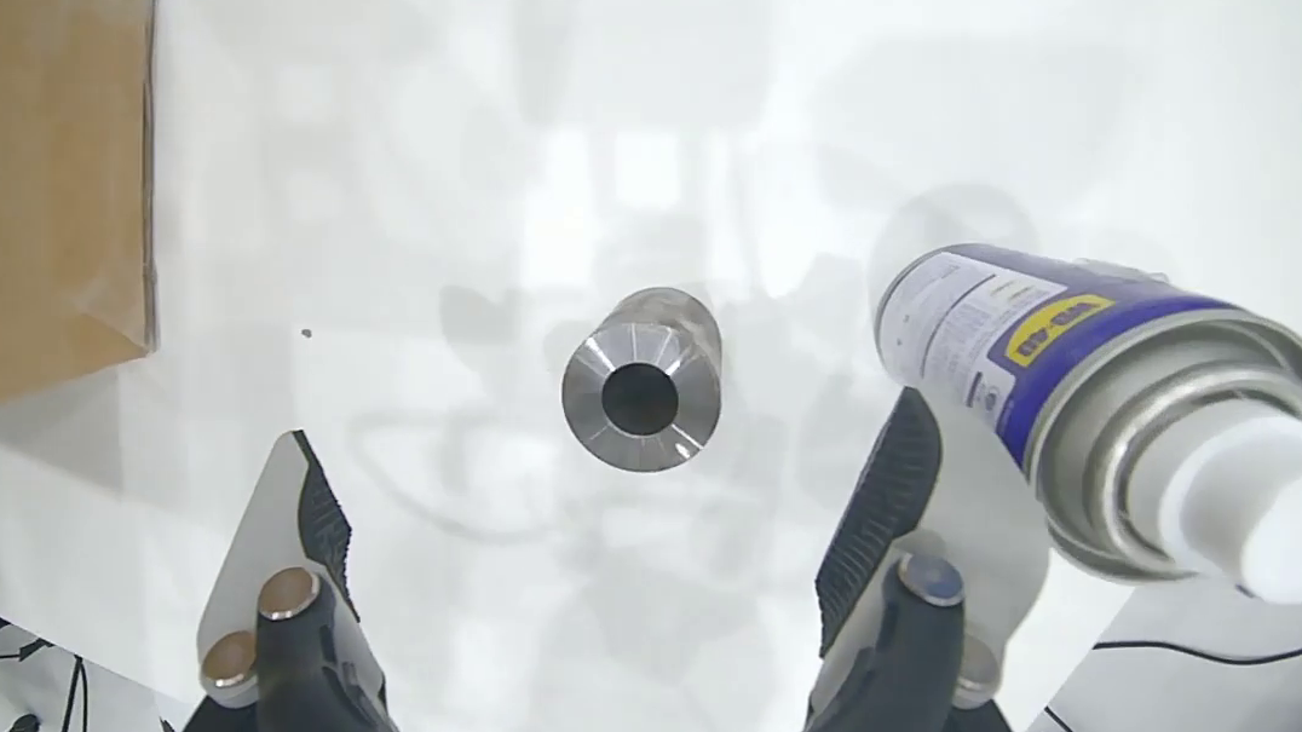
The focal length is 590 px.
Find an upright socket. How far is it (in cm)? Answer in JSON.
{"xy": [643, 392], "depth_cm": 14.2}
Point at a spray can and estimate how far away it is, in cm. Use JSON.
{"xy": [1077, 388], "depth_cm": 8.3}
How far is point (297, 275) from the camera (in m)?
0.203
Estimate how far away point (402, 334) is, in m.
0.203
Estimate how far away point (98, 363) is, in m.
0.202
